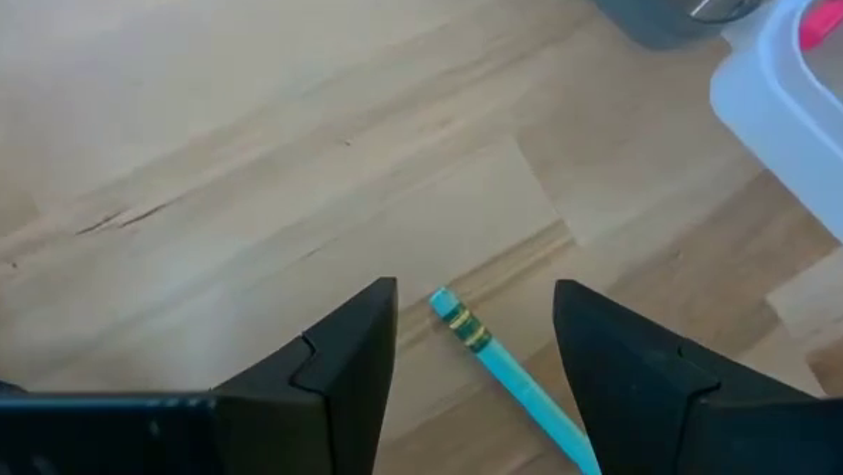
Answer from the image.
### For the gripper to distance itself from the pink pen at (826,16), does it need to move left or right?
left

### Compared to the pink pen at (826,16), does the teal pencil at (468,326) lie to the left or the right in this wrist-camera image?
left

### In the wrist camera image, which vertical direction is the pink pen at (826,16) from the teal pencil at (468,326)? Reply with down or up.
up

